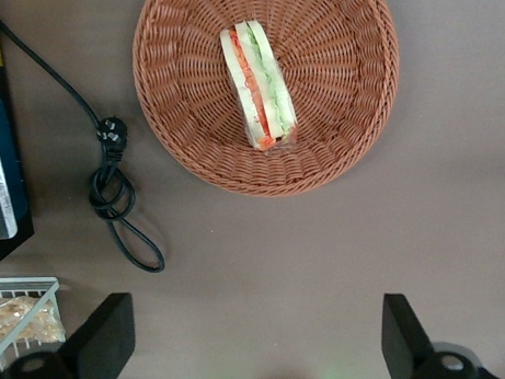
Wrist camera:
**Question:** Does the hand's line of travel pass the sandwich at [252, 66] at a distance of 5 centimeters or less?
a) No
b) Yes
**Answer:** a)

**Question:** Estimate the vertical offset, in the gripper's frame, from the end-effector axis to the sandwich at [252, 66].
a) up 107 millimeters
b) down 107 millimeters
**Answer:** a)

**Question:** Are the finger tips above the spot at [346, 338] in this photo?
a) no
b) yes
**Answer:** b)

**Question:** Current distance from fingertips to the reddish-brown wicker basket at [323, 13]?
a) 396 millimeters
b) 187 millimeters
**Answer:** a)

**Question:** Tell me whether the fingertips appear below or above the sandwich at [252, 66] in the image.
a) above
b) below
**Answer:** b)

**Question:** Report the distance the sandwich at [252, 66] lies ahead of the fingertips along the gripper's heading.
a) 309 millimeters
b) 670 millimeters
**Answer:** a)

